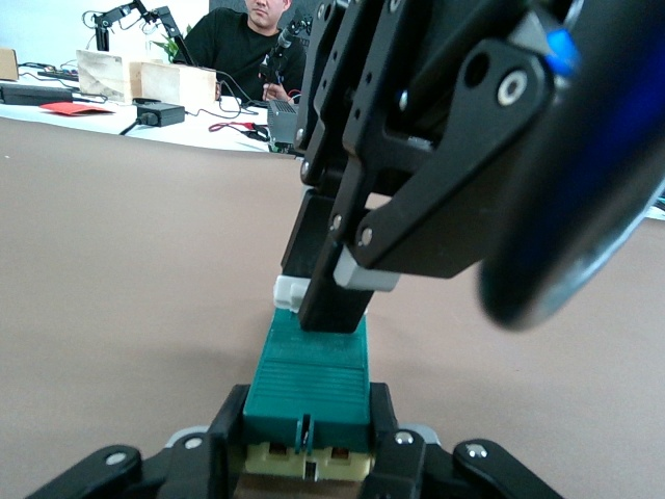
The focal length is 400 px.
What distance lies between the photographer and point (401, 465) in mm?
100

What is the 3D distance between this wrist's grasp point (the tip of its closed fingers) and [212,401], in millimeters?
41

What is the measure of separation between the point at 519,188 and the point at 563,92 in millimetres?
17

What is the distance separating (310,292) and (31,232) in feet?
0.775

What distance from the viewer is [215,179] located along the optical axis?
453mm

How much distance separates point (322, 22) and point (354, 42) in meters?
0.032

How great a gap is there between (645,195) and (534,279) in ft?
0.073

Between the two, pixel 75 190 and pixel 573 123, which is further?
pixel 75 190

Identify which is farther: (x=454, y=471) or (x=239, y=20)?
(x=239, y=20)

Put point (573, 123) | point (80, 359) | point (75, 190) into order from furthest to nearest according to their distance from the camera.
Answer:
1. point (75, 190)
2. point (80, 359)
3. point (573, 123)

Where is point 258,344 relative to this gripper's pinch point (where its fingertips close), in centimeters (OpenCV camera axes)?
(-2.9, -1.6, 4.0)

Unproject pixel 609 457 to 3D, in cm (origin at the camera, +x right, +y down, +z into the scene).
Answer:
(11.7, 8.7, 17.0)

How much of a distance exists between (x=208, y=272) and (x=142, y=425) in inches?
4.86

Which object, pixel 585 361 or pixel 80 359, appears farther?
pixel 585 361

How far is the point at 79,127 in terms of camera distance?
609 mm

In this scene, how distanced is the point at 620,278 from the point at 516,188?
0.371m

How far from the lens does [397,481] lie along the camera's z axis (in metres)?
0.090

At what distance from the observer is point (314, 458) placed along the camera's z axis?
0.426ft

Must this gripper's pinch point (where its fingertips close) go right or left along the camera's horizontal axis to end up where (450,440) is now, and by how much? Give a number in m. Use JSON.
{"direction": "right", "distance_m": 0.058}

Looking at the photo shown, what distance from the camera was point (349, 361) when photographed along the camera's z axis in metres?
0.151

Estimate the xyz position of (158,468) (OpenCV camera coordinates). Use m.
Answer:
(-0.049, 0.059, 0.111)

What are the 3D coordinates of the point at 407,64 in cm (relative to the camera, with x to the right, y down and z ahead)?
(1.9, -5.0, 10.6)

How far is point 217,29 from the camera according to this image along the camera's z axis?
1.686 meters

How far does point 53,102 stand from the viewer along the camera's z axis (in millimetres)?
751

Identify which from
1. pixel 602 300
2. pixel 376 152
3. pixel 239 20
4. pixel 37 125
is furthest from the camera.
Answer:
pixel 239 20

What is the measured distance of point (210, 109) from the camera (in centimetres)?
102.1

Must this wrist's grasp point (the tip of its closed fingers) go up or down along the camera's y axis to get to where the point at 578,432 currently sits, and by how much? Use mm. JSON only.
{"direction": "down", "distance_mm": 19}
